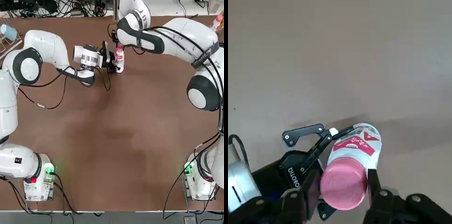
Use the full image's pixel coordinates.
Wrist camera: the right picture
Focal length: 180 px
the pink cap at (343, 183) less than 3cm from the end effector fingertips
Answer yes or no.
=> yes
